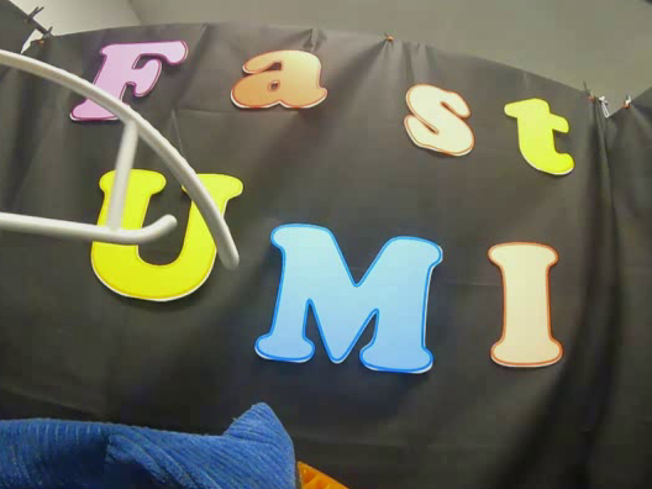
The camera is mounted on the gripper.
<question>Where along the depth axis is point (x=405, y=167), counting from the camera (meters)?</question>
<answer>0.852m</answer>
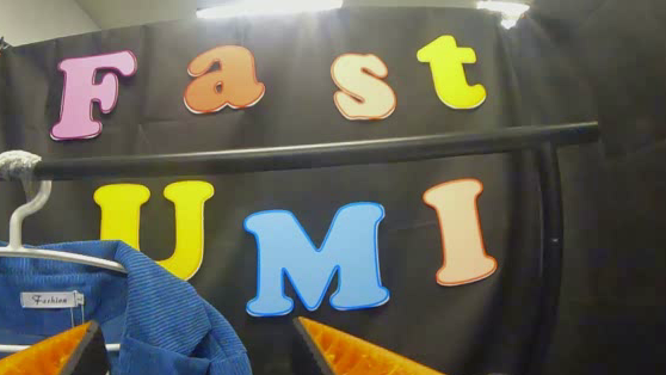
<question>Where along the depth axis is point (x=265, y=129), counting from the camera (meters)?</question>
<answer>0.979m</answer>
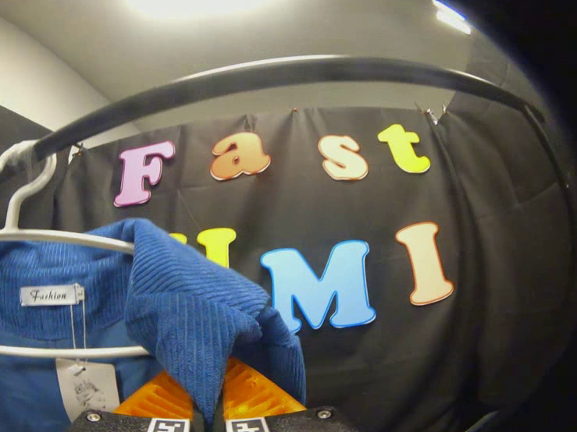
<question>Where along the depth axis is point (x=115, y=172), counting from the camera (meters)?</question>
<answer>0.867m</answer>
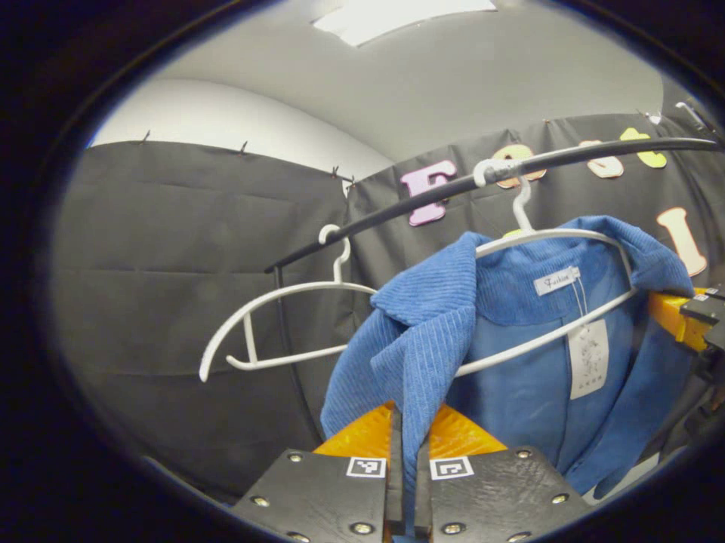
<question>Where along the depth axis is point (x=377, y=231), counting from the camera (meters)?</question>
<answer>1.184m</answer>
